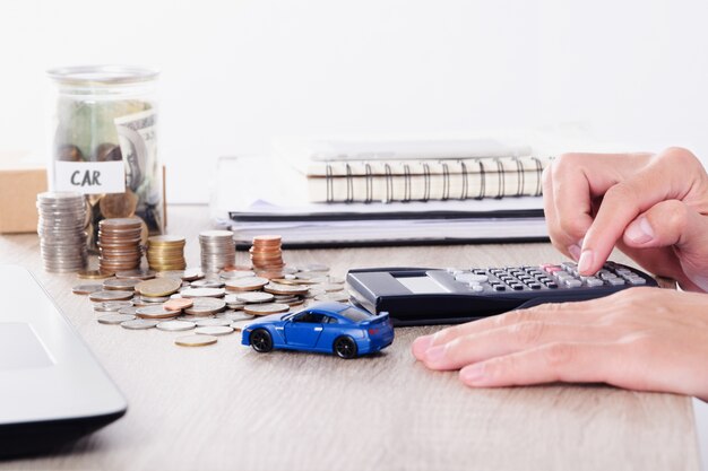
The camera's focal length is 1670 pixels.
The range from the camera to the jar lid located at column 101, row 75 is 41 inches.
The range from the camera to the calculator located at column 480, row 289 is 34 inches.
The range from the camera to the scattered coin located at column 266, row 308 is 34 inches.
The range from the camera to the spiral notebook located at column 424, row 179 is 43 inches.
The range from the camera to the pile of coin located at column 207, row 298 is 35 inches.
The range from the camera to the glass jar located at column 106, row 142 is 40 inches.
